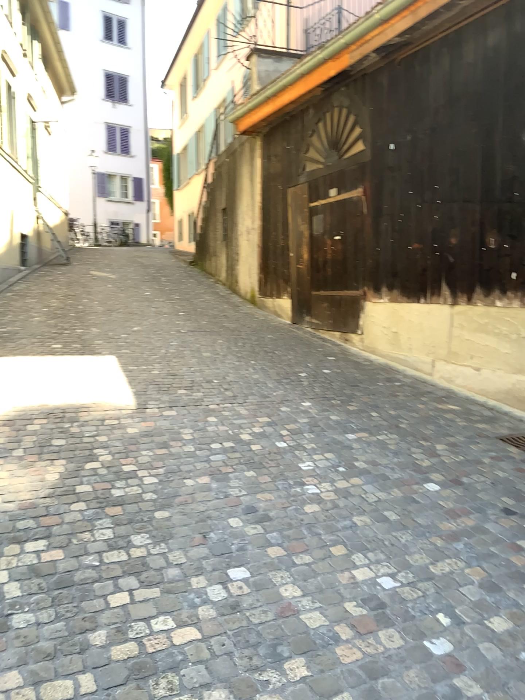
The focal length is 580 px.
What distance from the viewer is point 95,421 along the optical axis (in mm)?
4379

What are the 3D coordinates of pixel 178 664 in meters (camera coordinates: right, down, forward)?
(-0.31, 1.13, 2.08)

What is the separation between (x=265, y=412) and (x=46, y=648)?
114 inches

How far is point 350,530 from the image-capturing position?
3072 mm

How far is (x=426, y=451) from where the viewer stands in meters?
4.21

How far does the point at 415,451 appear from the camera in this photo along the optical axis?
13.8 feet

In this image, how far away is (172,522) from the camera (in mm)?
3035

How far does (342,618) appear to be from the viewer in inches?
93.7

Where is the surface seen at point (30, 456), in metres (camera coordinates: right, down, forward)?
(-1.48, 0.69, 3.69)

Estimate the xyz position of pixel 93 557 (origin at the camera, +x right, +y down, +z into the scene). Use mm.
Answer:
(-787, 968, 2686)

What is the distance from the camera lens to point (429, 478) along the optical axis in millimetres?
3764

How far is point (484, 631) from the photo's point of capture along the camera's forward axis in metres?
2.35

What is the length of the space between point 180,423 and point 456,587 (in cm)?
243

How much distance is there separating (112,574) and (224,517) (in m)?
0.72

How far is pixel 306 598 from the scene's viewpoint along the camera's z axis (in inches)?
97.8

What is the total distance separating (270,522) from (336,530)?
1.14ft

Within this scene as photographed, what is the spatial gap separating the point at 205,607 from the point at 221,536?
1.80ft
